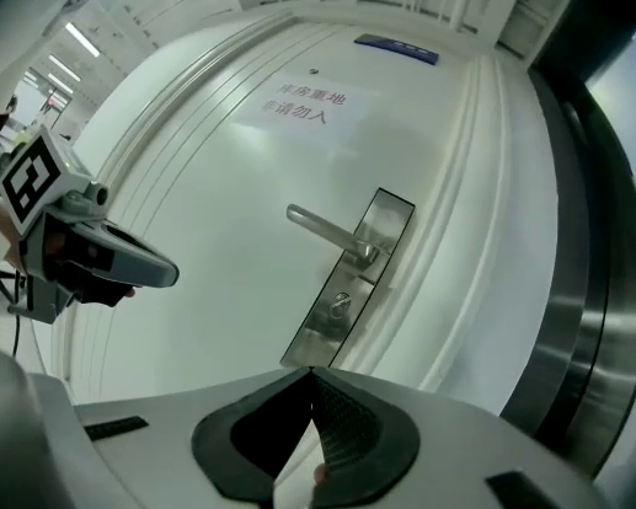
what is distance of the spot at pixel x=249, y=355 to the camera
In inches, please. About 10.3 inches
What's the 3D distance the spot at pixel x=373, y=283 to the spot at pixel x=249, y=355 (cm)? About 22.8 centimetres
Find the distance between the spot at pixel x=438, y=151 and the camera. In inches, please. About 12.5 inches
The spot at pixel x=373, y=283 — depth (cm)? About 26.4 centimetres
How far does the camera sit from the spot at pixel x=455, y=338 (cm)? About 19.3 centimetres
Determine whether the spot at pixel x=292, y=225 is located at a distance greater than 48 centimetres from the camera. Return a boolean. False
